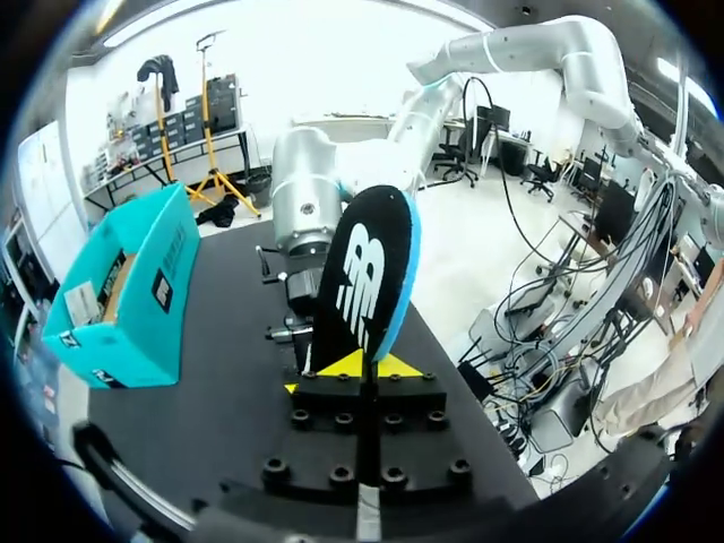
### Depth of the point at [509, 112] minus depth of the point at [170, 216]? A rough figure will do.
2.7 metres.

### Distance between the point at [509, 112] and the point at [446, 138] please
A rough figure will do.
1.8 metres.

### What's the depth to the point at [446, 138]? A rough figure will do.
2.8 metres.

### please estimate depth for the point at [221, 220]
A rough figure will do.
1.9 metres.

